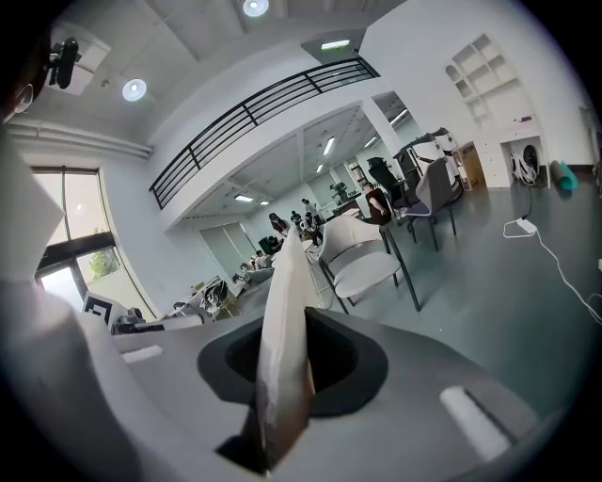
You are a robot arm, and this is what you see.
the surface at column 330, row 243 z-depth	110.8 cm
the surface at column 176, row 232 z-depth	307.4 cm
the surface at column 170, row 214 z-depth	256.9 cm
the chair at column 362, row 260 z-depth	100.7 cm
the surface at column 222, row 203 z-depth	434.9 cm
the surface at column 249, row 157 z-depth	234.8 cm
